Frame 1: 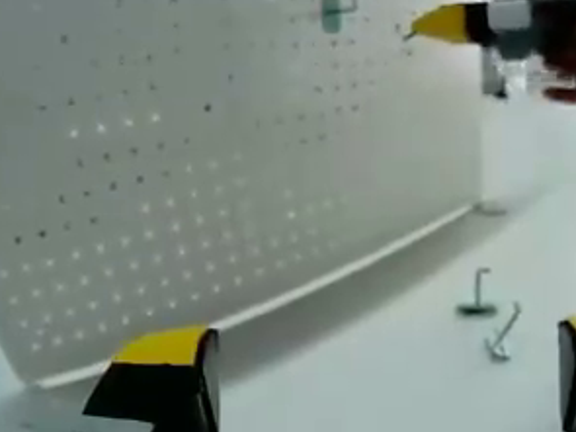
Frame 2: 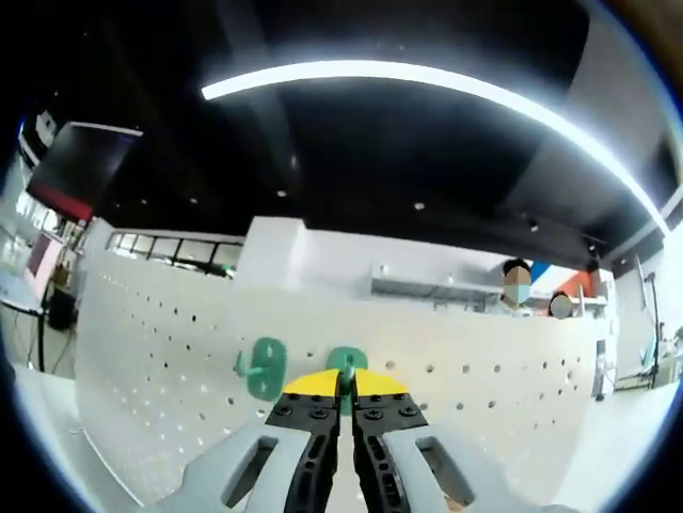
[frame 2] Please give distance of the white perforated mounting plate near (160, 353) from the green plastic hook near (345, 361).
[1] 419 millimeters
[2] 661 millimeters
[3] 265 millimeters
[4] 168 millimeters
4
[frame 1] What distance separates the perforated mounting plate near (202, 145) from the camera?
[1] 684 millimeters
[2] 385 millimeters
2
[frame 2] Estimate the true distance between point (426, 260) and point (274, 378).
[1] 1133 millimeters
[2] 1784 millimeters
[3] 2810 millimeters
3
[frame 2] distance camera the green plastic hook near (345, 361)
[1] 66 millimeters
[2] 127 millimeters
2
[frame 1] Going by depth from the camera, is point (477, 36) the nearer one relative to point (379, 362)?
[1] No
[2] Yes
2
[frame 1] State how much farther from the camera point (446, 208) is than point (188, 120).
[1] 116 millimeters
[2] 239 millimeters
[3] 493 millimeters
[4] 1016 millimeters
2
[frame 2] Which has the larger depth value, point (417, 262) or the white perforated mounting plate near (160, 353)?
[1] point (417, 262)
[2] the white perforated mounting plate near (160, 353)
1
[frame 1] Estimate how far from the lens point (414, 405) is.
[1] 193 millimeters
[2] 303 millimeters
2
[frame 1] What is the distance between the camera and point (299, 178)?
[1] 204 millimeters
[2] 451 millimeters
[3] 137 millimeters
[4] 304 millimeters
2
